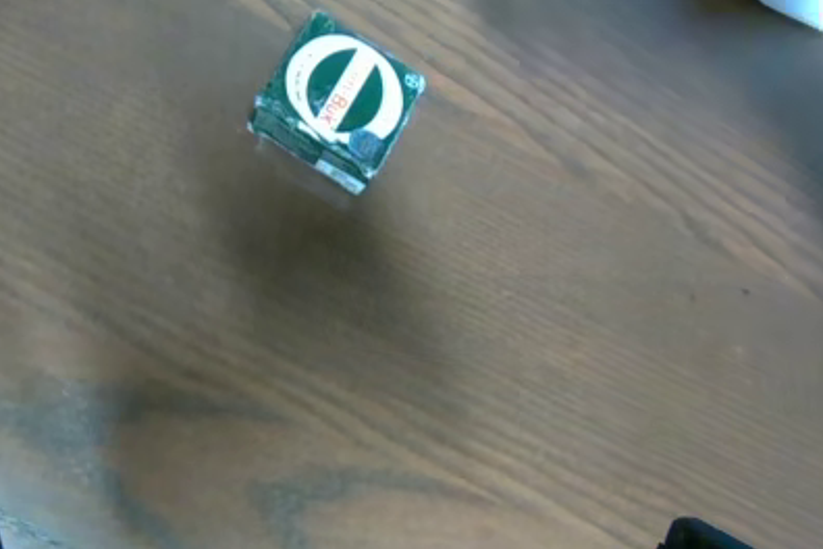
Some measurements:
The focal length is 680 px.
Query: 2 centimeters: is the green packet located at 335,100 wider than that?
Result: Yes.
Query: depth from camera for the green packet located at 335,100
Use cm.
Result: 30.1 centimeters.
